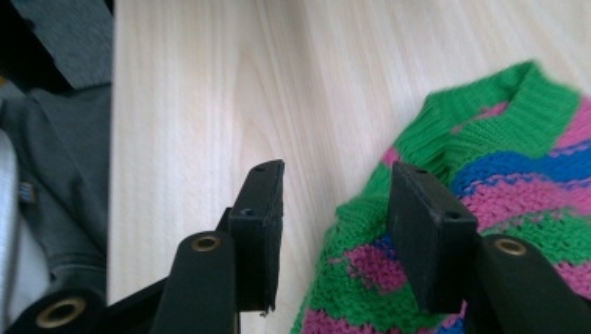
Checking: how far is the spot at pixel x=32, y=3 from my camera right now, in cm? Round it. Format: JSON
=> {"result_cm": 105}
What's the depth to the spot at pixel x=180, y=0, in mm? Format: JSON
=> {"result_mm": 195}
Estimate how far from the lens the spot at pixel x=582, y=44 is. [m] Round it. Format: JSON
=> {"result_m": 0.17}
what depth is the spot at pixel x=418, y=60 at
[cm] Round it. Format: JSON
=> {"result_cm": 17}
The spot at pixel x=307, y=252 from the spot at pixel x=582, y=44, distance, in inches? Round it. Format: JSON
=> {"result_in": 7}
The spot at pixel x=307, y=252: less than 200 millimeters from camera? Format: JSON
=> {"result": true}
